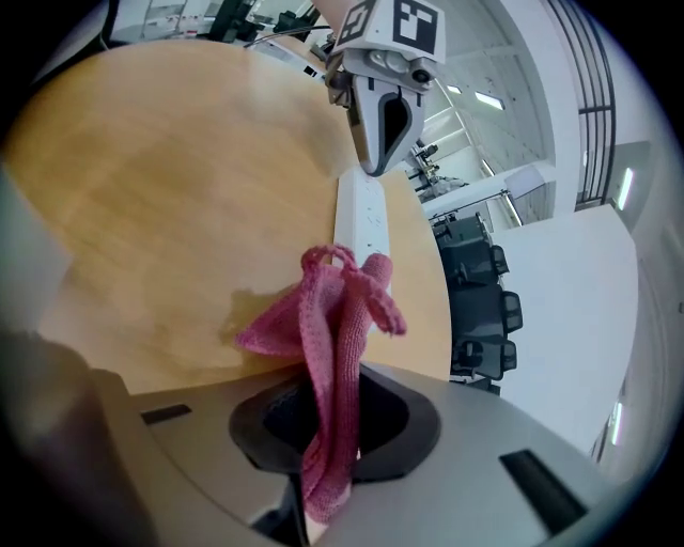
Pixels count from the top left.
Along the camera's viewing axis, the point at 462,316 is 112.7 centimetres out.
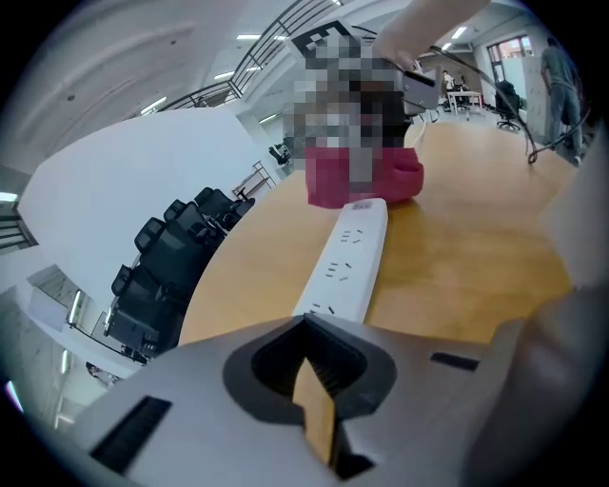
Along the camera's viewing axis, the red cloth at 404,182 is 15.2 centimetres out.
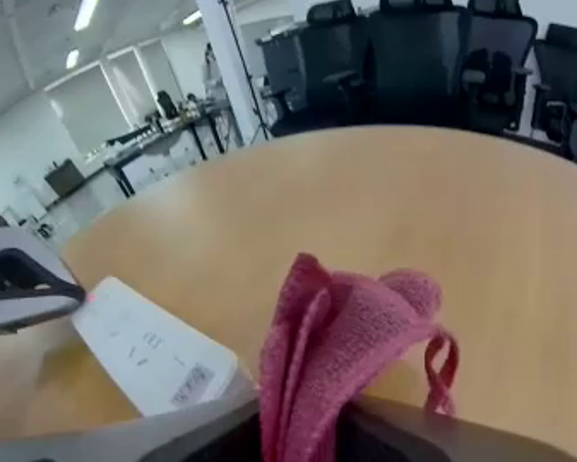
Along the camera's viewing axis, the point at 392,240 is 20.3 centimetres out.
